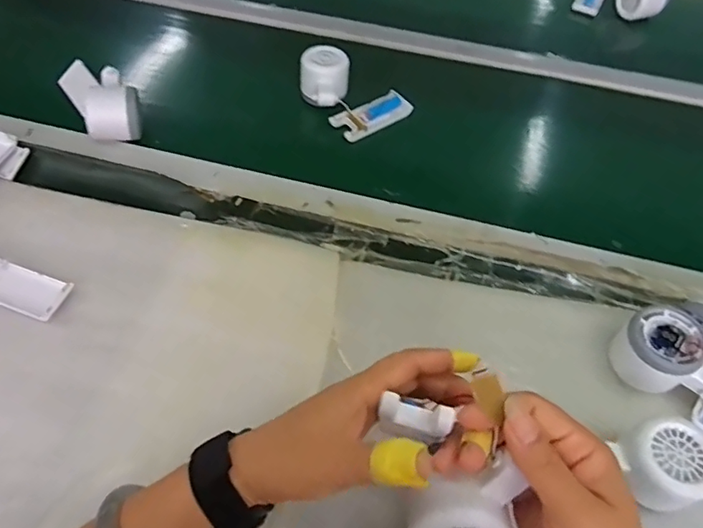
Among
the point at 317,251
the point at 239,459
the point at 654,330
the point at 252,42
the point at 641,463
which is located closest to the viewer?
the point at 239,459

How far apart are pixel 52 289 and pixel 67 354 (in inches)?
2.57

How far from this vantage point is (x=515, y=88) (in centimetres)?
74.4

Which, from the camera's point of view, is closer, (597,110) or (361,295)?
(361,295)

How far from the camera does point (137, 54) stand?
32.59 inches

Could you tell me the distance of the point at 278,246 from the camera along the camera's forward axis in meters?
0.498

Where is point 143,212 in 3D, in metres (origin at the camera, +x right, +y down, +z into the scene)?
(-0.212, -0.052, 0.519)

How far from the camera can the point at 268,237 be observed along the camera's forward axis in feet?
1.660

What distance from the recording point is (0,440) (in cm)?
37.7

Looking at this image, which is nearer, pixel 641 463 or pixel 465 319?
pixel 641 463

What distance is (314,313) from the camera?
0.461 m

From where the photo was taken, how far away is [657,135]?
0.705 metres

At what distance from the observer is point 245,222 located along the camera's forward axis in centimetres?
52.6

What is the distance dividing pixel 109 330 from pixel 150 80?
55.8 cm

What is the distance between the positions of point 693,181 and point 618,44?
33.1 centimetres

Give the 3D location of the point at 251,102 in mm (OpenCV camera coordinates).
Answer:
(-169, -270, 862)

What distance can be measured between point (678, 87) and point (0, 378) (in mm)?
876

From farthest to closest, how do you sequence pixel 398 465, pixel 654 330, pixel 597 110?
pixel 597 110
pixel 654 330
pixel 398 465

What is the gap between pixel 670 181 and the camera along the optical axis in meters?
0.673

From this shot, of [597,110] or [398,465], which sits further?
[597,110]

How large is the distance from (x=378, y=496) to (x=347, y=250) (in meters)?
0.231

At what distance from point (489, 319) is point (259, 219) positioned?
0.248m

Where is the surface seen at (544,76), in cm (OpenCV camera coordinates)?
(27.3, -26.6, 74.8)
